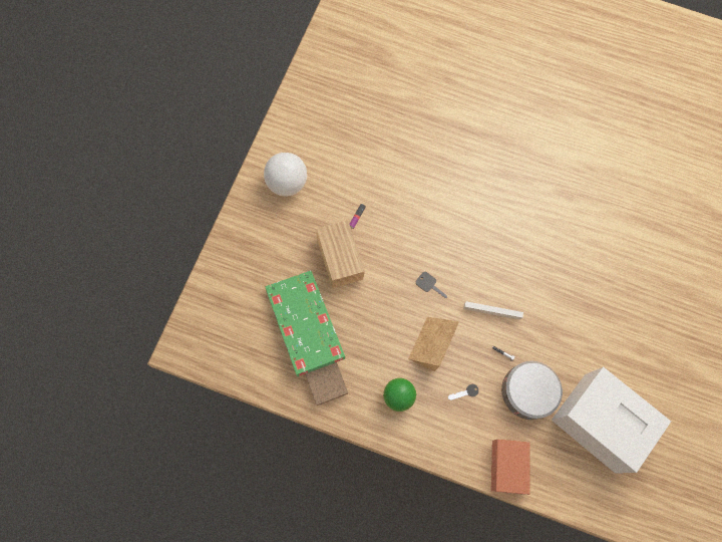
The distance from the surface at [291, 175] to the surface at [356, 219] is 5.1 inches.
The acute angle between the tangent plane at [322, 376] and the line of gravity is 90 deg.
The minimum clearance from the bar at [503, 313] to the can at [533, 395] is 2.8 inches.
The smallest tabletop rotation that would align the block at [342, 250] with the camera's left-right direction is 73 deg.
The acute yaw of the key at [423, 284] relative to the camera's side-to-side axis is 39 deg.
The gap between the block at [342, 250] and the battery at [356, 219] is 0.2 inches.
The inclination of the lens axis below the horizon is 72 deg.
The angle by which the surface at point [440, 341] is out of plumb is 43 deg.
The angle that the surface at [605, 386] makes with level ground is 0 deg.
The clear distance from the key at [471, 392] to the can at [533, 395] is 1.4 inches.
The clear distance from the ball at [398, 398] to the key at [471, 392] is 2.2 inches.
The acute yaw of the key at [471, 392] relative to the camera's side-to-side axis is 26 deg.
